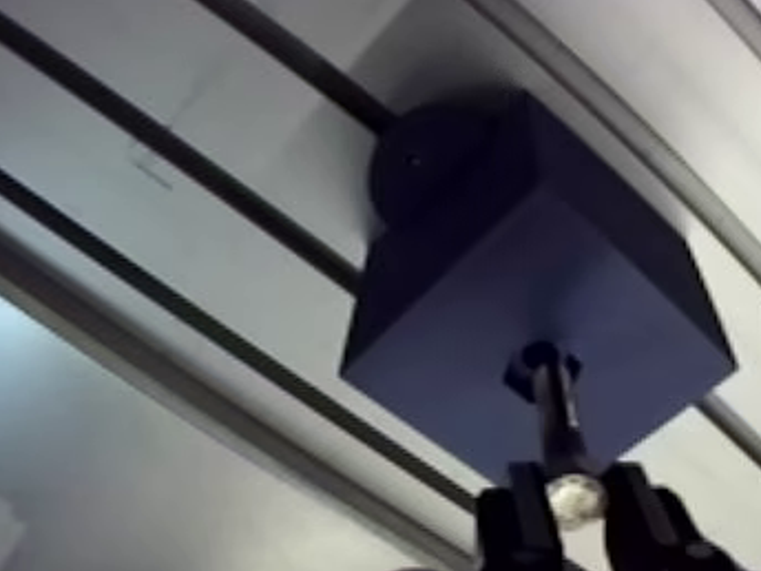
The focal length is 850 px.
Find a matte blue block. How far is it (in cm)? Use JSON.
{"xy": [525, 255], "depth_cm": 19.4}
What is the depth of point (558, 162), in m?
0.204
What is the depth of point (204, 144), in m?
0.253
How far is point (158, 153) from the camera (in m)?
0.256
